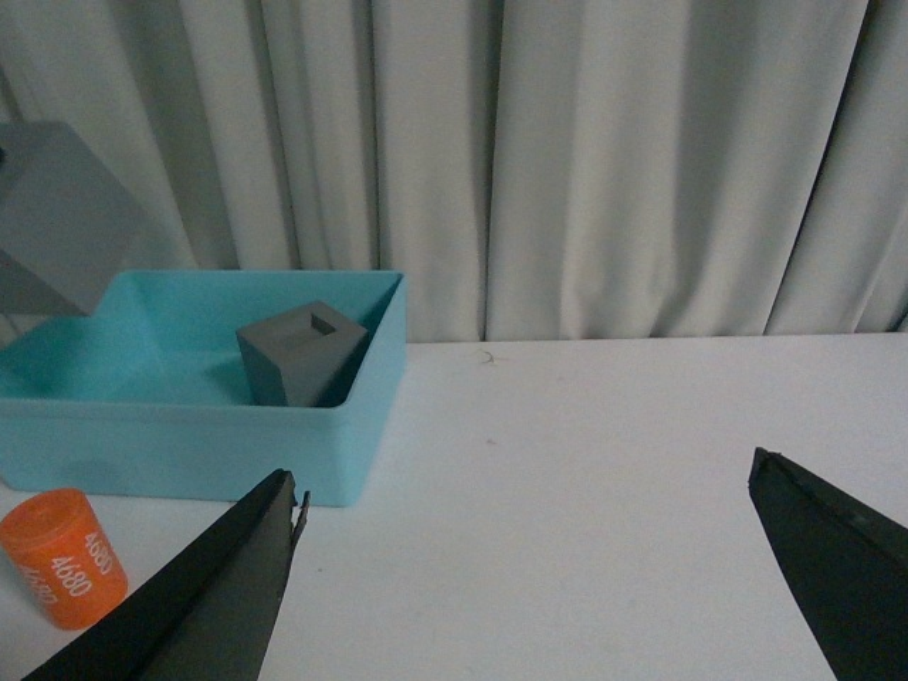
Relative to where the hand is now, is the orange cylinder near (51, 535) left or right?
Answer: left
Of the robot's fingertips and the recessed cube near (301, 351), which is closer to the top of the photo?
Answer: the recessed cube near (301, 351)
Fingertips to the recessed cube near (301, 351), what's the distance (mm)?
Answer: 407
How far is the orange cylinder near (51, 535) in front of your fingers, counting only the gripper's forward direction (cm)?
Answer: 15.0
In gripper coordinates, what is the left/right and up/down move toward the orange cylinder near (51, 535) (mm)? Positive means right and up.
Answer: -243, -188
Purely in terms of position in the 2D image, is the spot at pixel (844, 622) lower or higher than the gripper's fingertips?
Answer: lower
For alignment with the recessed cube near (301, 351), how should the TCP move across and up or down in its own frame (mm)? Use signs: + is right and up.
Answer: -140, -175
